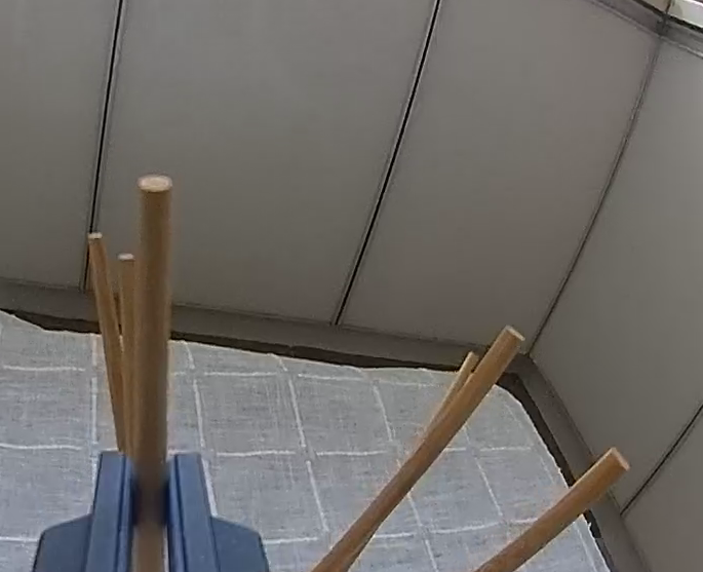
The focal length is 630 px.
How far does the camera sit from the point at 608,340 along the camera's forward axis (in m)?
1.06

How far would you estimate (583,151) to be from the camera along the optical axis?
1.05m

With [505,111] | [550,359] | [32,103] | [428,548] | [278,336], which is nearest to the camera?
[428,548]

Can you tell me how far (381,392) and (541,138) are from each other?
687 mm

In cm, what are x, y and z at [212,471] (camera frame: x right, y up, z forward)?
(-8.1, -11.3, 36.6)

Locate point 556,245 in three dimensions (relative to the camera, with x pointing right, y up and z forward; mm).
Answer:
(390, 75, 1143)

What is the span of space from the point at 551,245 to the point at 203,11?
2.382ft

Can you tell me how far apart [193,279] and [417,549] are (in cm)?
70.3

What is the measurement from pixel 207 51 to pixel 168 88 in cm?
7.5

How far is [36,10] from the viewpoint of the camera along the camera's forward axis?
0.69 m

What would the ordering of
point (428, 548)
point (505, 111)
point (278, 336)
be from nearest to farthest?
1. point (428, 548)
2. point (505, 111)
3. point (278, 336)

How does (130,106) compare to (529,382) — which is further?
(529,382)

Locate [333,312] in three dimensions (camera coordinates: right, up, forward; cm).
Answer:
(-3.2, -4.5, 109.6)

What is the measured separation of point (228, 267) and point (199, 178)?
16.1 centimetres

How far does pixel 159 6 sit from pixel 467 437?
64.0 centimetres

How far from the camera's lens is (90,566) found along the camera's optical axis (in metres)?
0.08

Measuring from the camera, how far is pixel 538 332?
125.4 cm

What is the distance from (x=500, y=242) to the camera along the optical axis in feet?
3.63

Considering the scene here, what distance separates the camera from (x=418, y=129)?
0.96 m

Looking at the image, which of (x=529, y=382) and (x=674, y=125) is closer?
(x=674, y=125)

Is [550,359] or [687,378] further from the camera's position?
[550,359]

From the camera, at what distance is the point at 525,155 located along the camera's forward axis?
1.03 m

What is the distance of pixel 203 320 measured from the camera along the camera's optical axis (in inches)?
40.46
